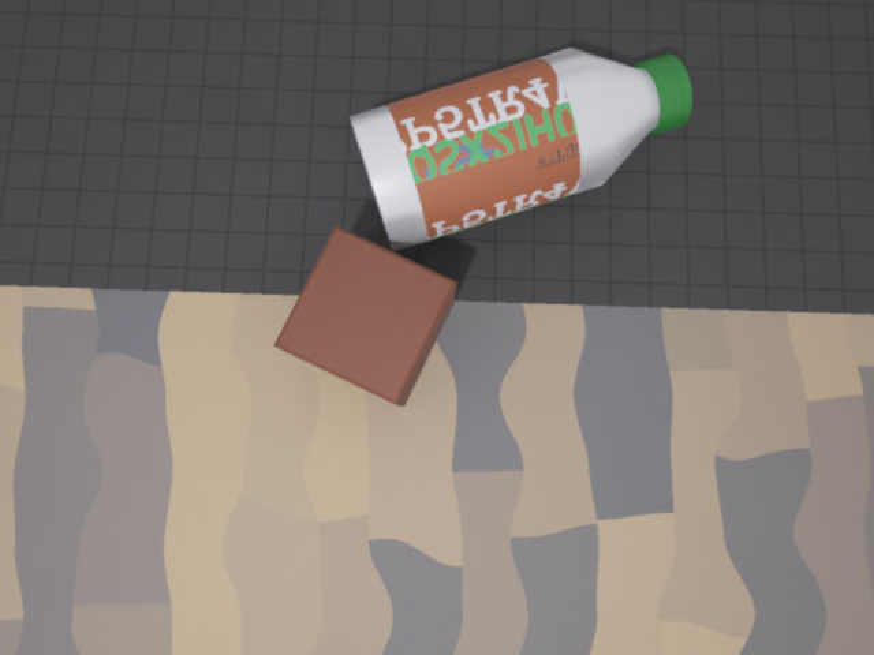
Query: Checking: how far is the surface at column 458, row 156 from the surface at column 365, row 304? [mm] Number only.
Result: 65
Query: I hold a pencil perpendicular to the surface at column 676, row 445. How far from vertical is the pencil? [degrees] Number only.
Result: 0
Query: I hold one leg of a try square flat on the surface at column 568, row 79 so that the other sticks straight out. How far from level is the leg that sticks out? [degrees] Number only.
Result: 78
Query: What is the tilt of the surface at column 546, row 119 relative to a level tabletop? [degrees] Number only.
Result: 13
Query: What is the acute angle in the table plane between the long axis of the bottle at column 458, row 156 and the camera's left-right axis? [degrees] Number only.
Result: 18
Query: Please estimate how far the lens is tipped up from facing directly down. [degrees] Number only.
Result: 8
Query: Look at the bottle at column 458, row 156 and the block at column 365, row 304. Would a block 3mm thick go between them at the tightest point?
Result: Yes.
